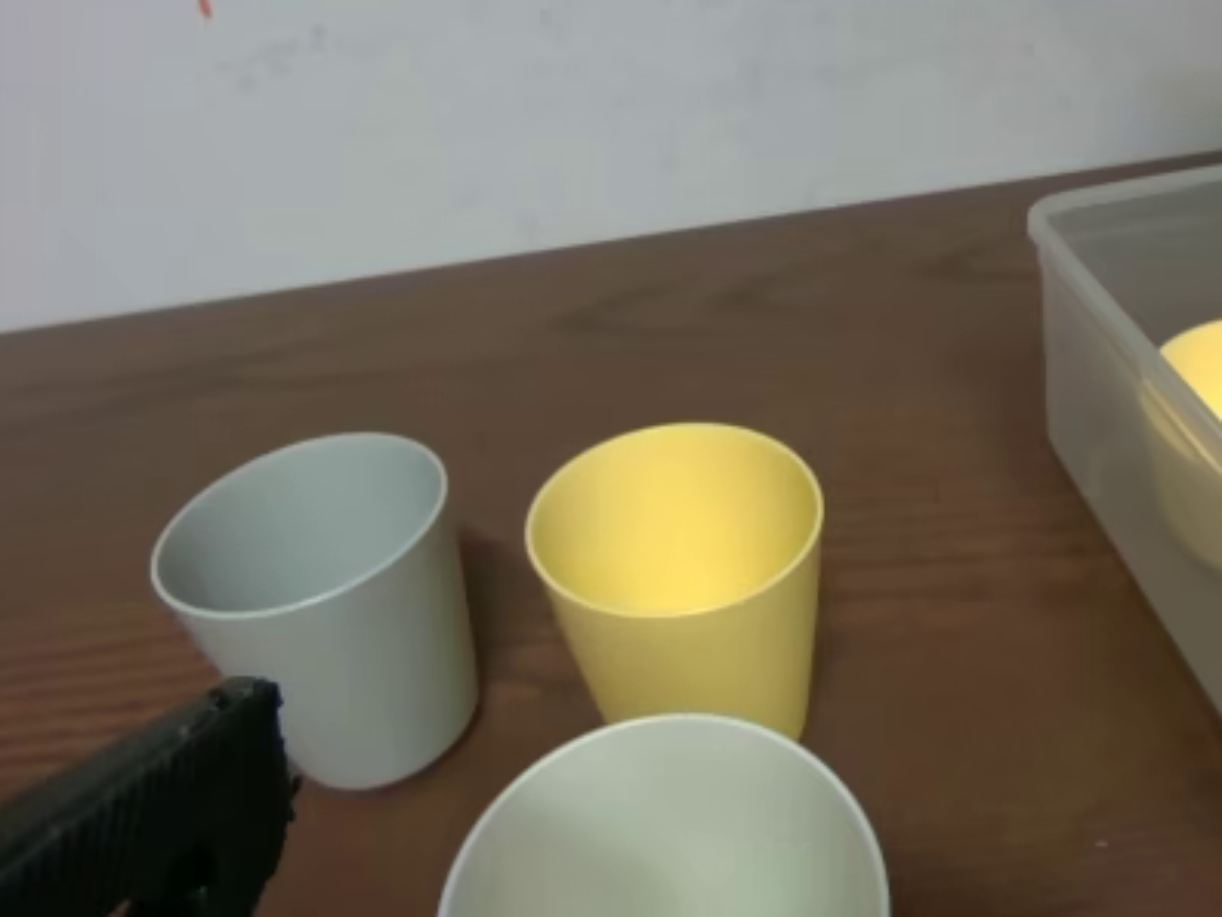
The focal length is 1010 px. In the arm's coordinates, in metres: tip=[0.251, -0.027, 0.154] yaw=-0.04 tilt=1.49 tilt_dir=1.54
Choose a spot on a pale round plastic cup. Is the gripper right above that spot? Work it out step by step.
Pale round plastic cup: pixel (378, 686)
Going straight down, the gripper lands: below the image
Gap right in the image: about -0.109 m
Gap up in the image: about 0.121 m
Image right, in the arm's axes = (cos(yaw), sin(yaw)) = (cos(-0.04), sin(-0.04)) = (0.999, -0.040)
Image up, in the arm's axes = (-sin(yaw), cos(yaw)) = (0.040, 0.999)
Move = gap right * image right + gap up * image up = -0.109 * (0.999, -0.040) + 0.121 * (0.040, 0.999) = (-0.104, 0.125) m
New position = tip + move = (0.251, -0.027) + (-0.104, 0.125) = (0.147, 0.098) m
Length of the move = sqrt((-0.104)^2 + 0.125^2) = 0.163 m
Lined up (within 0.02 m)? 0.163 >= 0.02, so no
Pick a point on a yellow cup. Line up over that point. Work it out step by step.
Yellow cup: pixel (671, 526)
Going straight down, the gripper lands: below the image
Gap right in the image: about -0.032 m
Gap up in the image: about 0.169 m
Image right, in the arm's axes = (cos(yaw), sin(yaw)) = (cos(-0.04), sin(-0.04)) = (0.999, -0.040)
Image up, in the arm's axes = (-sin(yaw), cos(yaw)) = (0.040, 0.999)
Move = gap right * image right + gap up * image up = -0.032 * (0.999, -0.040) + 0.169 * (0.040, 0.999) = (-0.025, 0.170) m
New position = tip + move = (0.251, -0.027) + (-0.025, 0.170) = (0.226, 0.143) m
Length of the move = sqrt((-0.025)^2 + 0.170^2) = 0.172 m
Lined up before moving (within 0.02 m)? 0.172 >= 0.02, so no
